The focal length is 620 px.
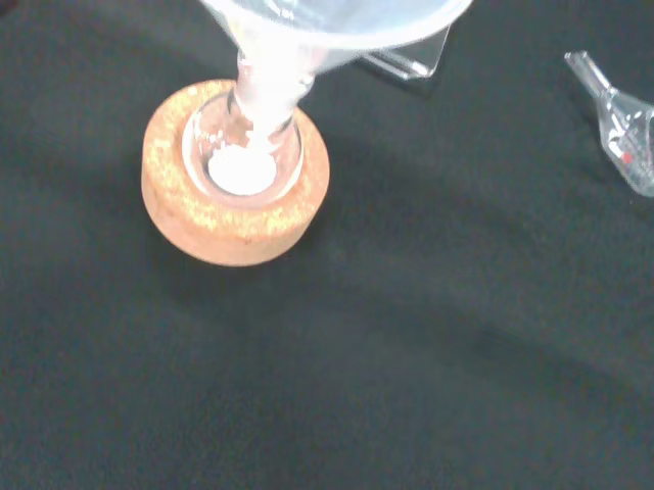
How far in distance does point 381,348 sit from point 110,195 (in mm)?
135

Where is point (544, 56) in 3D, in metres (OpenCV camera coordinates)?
(0.135, -0.120, 0.398)

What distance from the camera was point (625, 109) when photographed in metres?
0.373

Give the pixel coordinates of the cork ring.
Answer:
[179, 199]

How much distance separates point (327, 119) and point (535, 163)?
0.409ft

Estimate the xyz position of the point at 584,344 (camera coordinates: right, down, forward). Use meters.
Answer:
(0.127, 0.050, 0.316)

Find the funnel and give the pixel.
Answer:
[317,20]

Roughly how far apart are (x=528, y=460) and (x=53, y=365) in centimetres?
20.3

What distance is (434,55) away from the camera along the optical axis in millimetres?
365

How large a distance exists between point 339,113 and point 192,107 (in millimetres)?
90

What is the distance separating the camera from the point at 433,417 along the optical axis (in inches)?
10.77

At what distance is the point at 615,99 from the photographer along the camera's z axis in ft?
1.237

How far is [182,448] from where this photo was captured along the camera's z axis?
23.6 centimetres

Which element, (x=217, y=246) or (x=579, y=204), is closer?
(x=217, y=246)

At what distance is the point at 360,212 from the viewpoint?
0.305 metres

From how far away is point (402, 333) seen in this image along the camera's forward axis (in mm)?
285

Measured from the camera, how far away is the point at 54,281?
0.806ft

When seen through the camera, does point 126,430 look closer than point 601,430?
Yes

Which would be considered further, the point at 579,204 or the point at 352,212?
the point at 579,204
